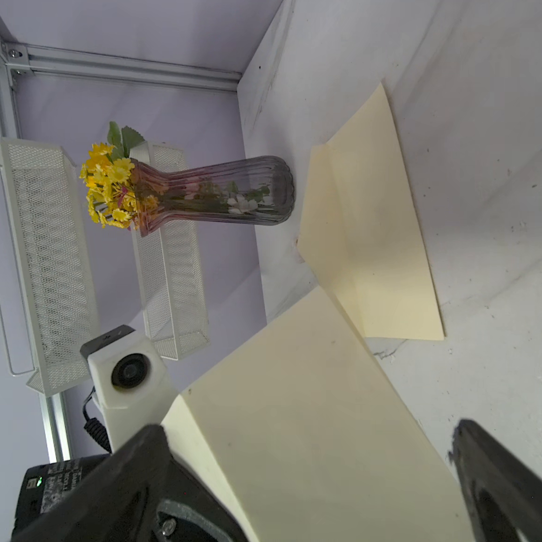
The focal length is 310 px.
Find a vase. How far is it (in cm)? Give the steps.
Pixel: (243, 192)
Edges: (136, 198), (293, 184)
Size in pixels = √((293 − 136)² + (198 − 184)²) = 158 px
Actual size ≈ 21.5 cm
Distance from the camera = focal length × actual size / size in pixels = 310 × 21.5 / 158 = 42.2 cm
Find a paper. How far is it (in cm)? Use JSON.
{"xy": [362, 248], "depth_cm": 35.0}
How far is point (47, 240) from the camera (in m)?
0.467
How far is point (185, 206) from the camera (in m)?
0.429
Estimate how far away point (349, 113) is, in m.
0.340
